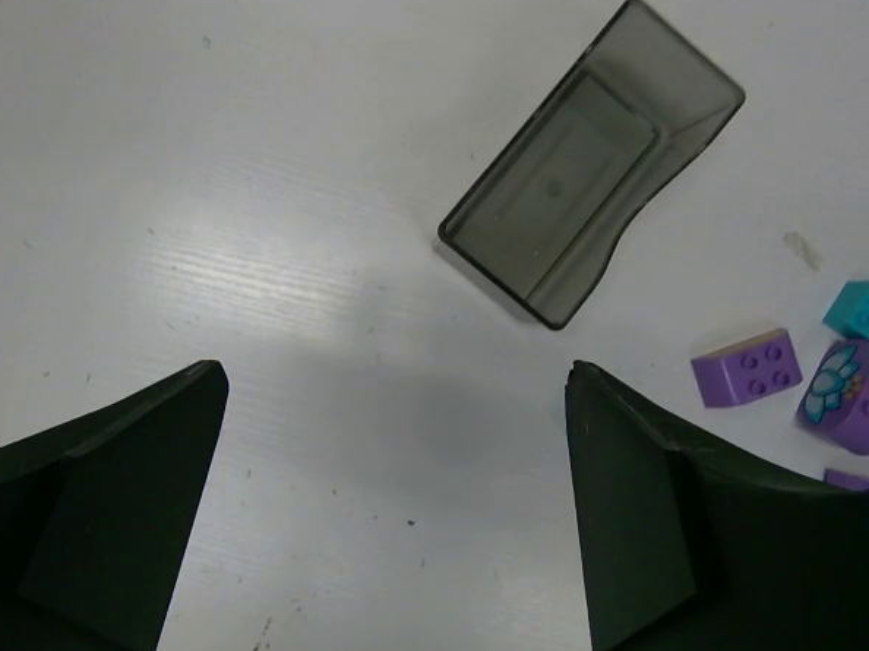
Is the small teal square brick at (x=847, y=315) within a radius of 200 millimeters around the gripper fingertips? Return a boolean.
False
